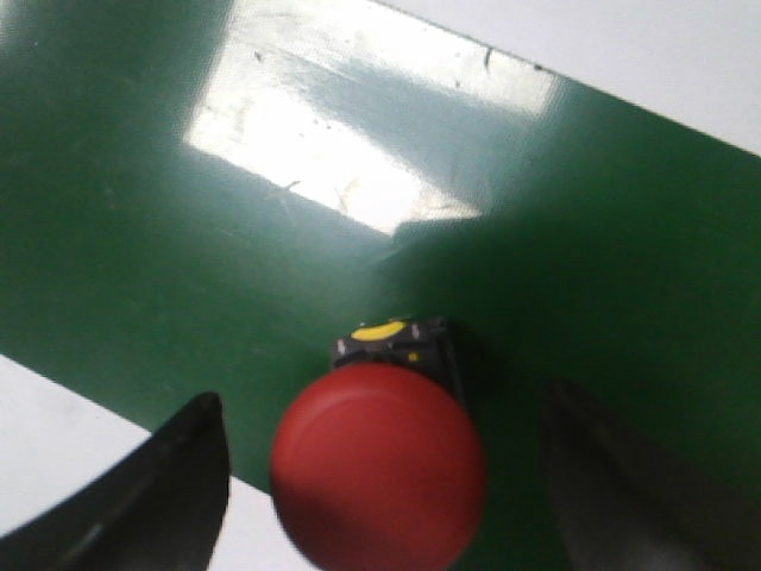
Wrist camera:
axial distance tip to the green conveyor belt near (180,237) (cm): 7.9
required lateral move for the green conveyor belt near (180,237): left
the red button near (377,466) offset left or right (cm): left: 0.3
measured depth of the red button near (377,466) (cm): 10.6
